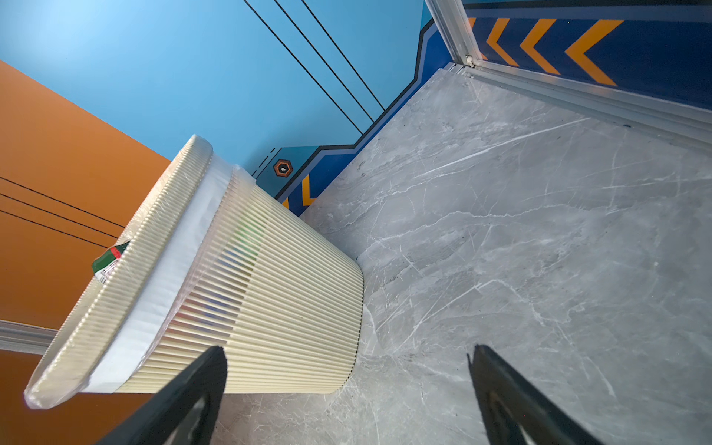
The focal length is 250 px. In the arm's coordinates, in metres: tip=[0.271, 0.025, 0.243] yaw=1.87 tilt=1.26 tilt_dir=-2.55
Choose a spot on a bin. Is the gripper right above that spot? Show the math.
Bin: pixel (226, 274)
Spot straight below the gripper: (510, 399)
Offset right in the image ≈ -0.159 m
Offset up in the image ≈ 0.089 m
Image right, in the arm's axes = (cos(yaw), sin(yaw)) = (cos(1.87), sin(1.87)) = (-0.295, 0.956)
Image up, in the arm's axes = (-sin(yaw), cos(yaw)) = (-0.956, -0.295)
Move = offset right · image right + offset up · image up = -0.159 · (-0.295, 0.956) + 0.089 · (-0.956, -0.295) = (-0.038, -0.178) m
Target = tip + move = (0.271, 0.025) + (-0.038, -0.178) = (0.233, -0.153) m
Distance to move = √((-0.038)² + (-0.178)²) = 0.182 m
Lined up (within 0.02 m)? 0.182 ≥ 0.02, so no
